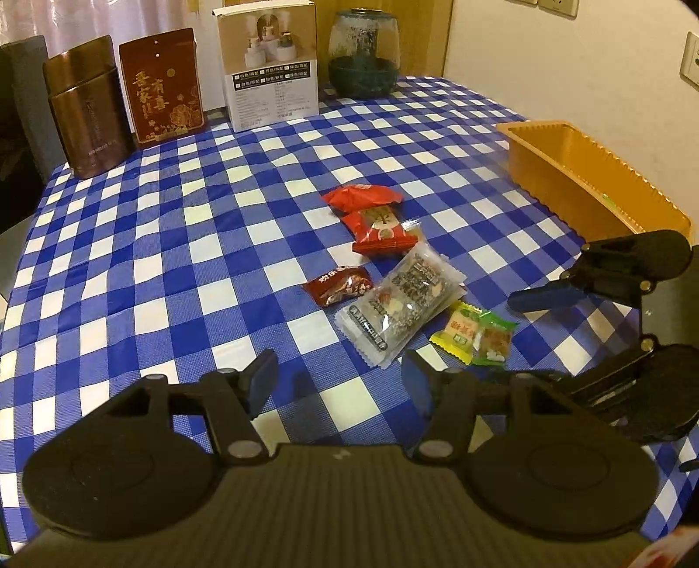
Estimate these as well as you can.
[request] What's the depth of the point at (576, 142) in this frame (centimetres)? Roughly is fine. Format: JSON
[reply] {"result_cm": 38}
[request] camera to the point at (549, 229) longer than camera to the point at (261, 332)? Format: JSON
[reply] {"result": true}
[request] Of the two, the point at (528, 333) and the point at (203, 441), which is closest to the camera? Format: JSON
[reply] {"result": "point at (203, 441)"}
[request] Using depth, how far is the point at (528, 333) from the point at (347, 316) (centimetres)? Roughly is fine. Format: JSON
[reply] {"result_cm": 14}
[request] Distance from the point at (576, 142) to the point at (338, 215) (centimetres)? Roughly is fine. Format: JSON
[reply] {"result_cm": 40}
